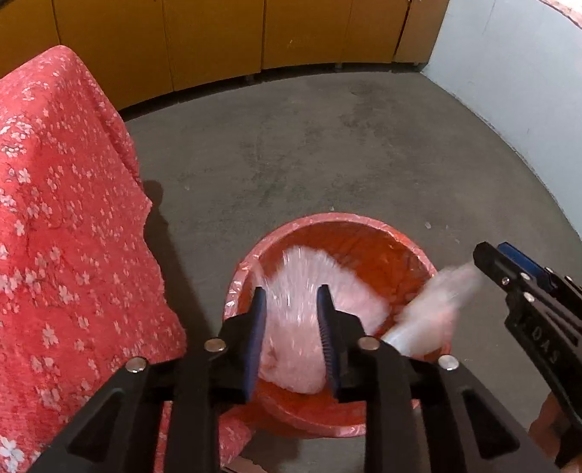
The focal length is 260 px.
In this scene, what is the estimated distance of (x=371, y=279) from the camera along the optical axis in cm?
41.0

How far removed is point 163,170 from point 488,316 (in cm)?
105.7

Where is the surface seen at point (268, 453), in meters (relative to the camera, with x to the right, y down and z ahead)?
(-0.046, 0.432, 0.393)

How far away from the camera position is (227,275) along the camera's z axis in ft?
1.928

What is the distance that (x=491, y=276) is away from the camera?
12.6cm

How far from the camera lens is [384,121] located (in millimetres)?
961

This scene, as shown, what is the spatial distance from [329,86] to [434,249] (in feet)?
2.819

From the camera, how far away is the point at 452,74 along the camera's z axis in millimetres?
1188

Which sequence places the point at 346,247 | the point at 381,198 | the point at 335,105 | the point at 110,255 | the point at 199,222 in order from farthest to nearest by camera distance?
the point at 335,105 > the point at 381,198 > the point at 199,222 > the point at 346,247 > the point at 110,255

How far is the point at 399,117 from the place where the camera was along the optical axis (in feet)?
3.262

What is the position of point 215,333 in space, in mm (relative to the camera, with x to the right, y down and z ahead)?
(-158, 205, 517)

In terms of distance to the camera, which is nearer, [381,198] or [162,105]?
[381,198]

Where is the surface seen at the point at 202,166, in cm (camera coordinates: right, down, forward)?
(-26.6, -21.0, 74.9)

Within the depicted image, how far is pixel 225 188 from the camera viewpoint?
2.337 feet

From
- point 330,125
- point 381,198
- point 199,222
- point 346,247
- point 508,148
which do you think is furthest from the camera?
point 508,148

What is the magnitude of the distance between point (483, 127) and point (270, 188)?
4.287 ft

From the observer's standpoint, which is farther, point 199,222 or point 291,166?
point 291,166

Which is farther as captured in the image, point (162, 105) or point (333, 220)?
point (162, 105)

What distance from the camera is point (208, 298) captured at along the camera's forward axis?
555 mm

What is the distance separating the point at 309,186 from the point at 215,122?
0.436 meters

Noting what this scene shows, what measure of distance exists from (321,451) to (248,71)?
4.197 feet

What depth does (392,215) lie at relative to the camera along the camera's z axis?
714 millimetres

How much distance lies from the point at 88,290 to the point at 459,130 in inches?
56.22
